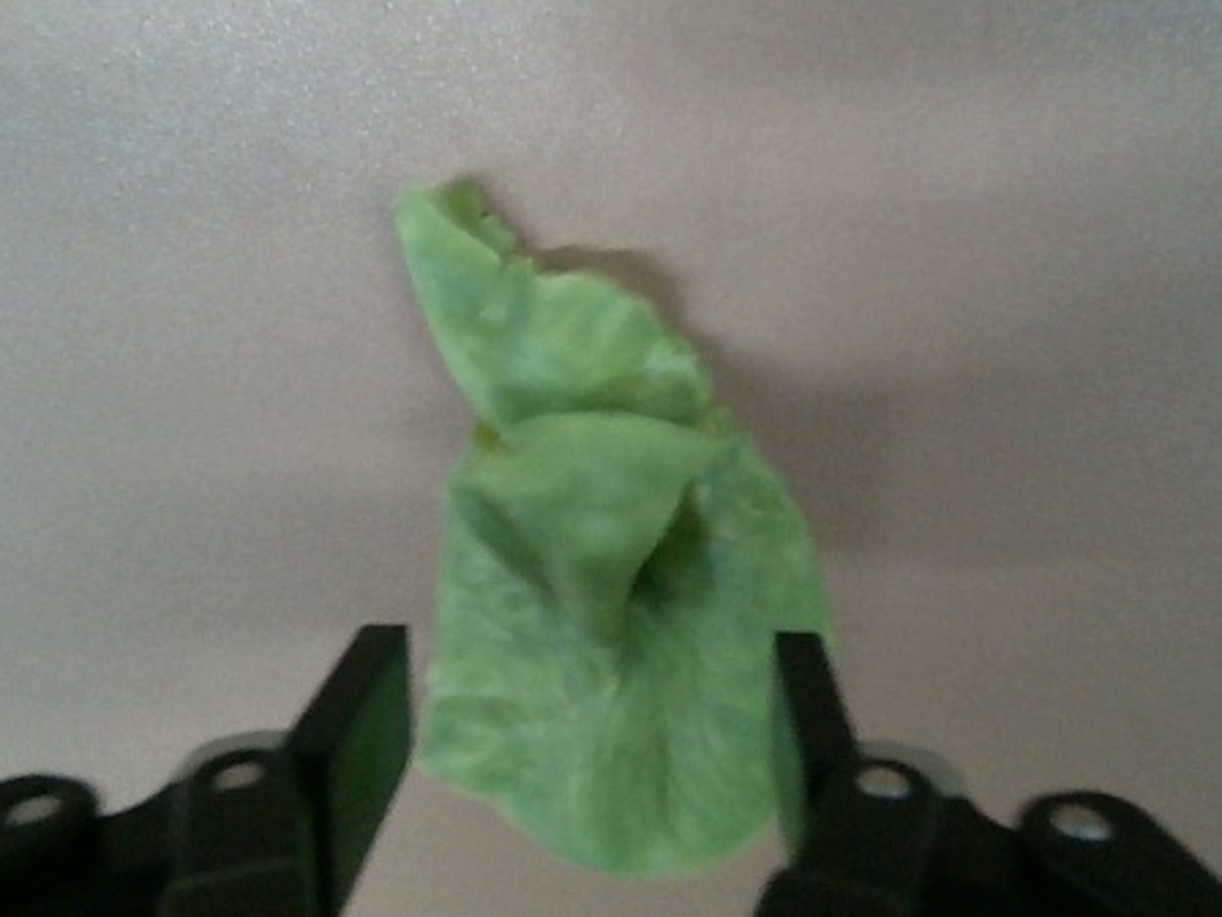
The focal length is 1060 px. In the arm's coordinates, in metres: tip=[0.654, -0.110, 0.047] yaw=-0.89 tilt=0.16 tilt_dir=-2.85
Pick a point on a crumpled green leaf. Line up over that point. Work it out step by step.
Crumpled green leaf: pixel (595, 604)
Spot straight below the gripper: (603, 641)
Gap right in the image ≈ -0.001 m
Gap up in the image ≈ 0.008 m
Image right, in the arm's axes = (cos(yaw), sin(yaw)) = (cos(-0.89), sin(-0.89)) = (0.629, -0.777)
Image up, in the arm's axes = (-sin(yaw), cos(yaw)) = (0.777, 0.629)
Move = gap right × image right + gap up × image up = -0.001 × (0.629, -0.777) + 0.008 × (0.777, 0.629) = (0.006, 0.006) m
Target = tip + move = (0.654, -0.110) + (0.006, 0.006) = (0.660, -0.104) m
Distance to move = √(0.006² + 0.006²) = 0.008 m
Already lined up (within 0.02 m)? 0.008 < 0.02, so yes
